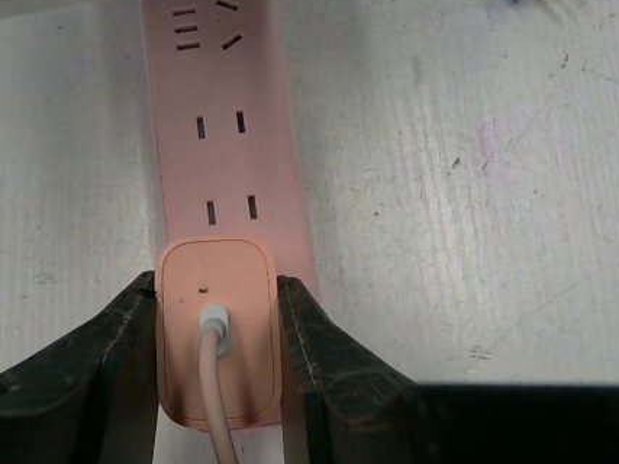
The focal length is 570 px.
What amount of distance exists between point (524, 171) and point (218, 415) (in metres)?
0.146

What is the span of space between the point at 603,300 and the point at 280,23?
0.150 metres

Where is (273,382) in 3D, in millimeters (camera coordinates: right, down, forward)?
(-9, 35, 132)

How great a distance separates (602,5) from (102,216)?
0.201 m

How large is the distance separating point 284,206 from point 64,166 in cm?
8.9

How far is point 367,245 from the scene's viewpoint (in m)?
0.201

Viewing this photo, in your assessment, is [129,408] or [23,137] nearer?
[129,408]

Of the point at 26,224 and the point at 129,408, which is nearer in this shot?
the point at 129,408

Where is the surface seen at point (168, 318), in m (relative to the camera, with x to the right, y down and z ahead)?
(-0.032, 0.020, 0.129)

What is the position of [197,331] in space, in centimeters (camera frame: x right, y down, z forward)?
(-2.6, 2.3, 13.0)

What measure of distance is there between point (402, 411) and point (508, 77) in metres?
0.199

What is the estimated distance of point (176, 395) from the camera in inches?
5.12

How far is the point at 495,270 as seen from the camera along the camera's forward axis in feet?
0.663

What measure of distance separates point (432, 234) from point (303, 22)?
0.093m

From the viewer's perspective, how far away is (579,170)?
8.30 inches

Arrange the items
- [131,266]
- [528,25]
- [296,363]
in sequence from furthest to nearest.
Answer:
[528,25], [131,266], [296,363]

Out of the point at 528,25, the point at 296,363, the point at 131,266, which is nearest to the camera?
the point at 296,363

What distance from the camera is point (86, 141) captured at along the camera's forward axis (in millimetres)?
202

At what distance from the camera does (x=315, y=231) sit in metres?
0.201

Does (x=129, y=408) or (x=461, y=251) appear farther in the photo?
(x=461, y=251)

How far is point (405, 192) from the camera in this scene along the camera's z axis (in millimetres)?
206

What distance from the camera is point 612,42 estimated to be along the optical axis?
0.724 ft

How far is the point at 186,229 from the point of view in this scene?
17.0 centimetres
